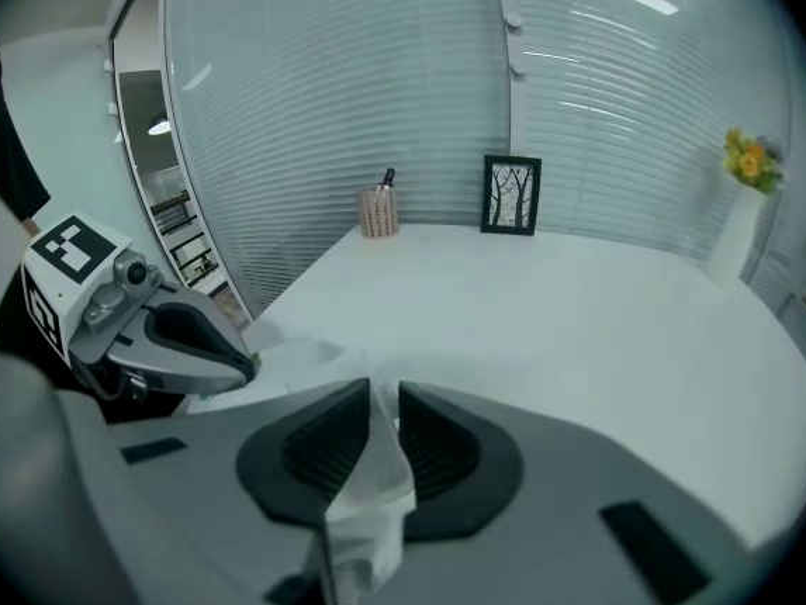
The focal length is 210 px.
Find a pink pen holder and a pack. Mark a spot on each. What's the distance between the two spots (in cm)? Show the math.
Pink pen holder: pixel (377, 213), depth ≈ 40.4 cm
Pack: pixel (293, 349), depth ≈ 15.4 cm
Offset across the image ≈ 19.2 cm
Depth offset = 40.4 − 15.4 = 25.0 cm
Straight-line distance = √(offset across the image² + depth offset²) = √(19.2² + 25.0²) = 31.5 cm
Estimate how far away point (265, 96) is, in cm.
39.2
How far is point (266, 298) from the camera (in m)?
0.862
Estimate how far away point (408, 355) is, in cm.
19.5
